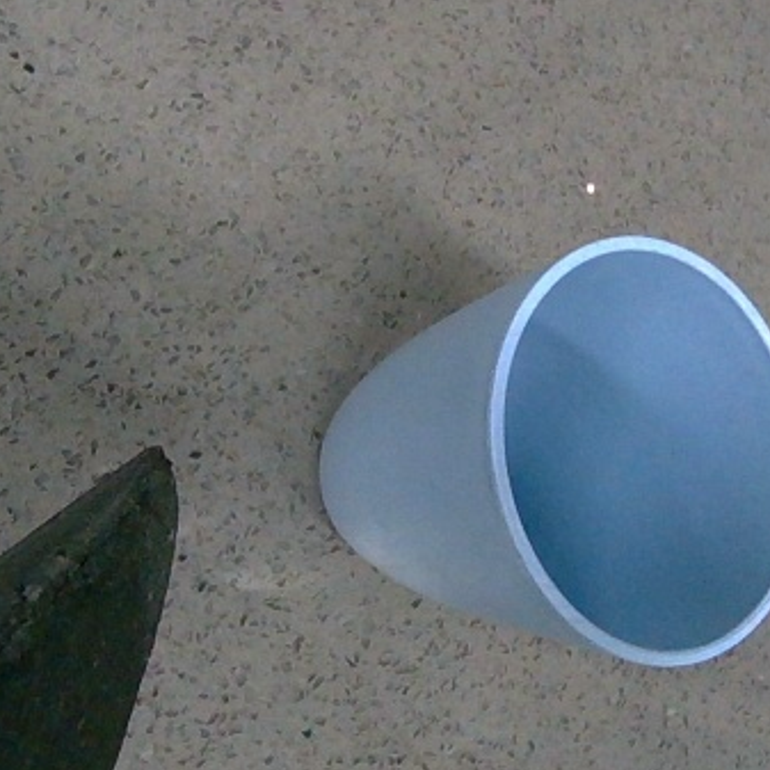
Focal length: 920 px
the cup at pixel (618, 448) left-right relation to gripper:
right
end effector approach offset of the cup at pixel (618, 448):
3.9 inches
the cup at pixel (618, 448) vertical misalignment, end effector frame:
2.7 inches down
